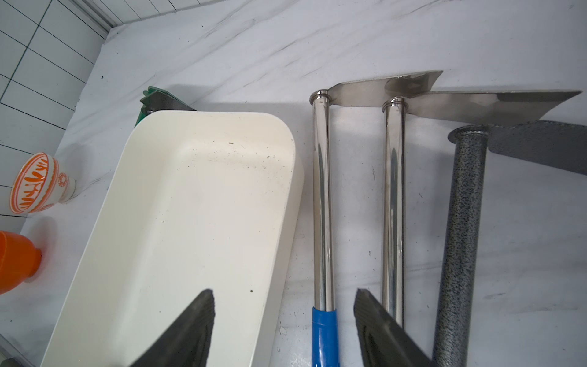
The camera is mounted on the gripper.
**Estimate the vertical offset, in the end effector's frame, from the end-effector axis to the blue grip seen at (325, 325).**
12.1 cm down

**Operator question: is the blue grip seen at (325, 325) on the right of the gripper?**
Yes

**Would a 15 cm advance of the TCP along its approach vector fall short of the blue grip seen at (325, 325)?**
No

